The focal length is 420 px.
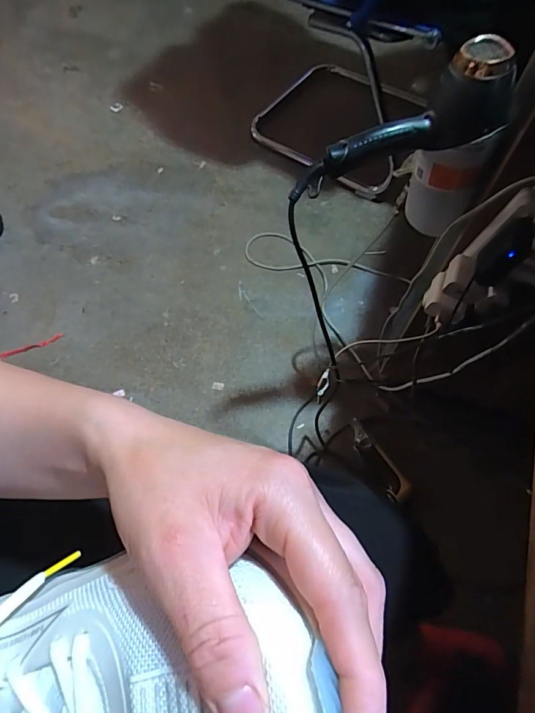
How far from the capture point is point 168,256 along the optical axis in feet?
3.91

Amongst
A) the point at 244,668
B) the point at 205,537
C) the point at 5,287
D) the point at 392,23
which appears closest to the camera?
the point at 244,668

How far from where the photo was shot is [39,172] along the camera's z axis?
1324 millimetres

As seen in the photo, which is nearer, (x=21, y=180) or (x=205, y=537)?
(x=205, y=537)

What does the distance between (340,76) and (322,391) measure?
1643mm

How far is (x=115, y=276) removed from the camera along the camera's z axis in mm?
1161

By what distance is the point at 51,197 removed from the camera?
4.323 ft

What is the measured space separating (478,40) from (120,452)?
1.799 feet

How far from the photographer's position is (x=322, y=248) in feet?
4.01

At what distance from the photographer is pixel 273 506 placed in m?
0.16

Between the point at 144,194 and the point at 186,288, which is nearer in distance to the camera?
the point at 186,288

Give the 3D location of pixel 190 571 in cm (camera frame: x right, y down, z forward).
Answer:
(-2.6, 7.3, 14.2)

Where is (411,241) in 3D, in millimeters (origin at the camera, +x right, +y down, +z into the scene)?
(380, -302, 1099)

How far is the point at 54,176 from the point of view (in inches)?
51.60

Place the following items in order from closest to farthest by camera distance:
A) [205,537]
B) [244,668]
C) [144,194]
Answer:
1. [244,668]
2. [205,537]
3. [144,194]

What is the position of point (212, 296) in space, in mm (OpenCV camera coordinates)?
(-149, -163, 1126)

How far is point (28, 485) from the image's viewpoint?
23.2 cm

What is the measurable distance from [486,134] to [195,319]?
0.77 metres

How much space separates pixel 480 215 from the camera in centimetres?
50.1

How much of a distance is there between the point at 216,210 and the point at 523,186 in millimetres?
970

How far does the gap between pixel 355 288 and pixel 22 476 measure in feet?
3.32

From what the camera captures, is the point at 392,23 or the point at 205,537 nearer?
the point at 205,537

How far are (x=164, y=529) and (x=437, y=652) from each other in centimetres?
82.5
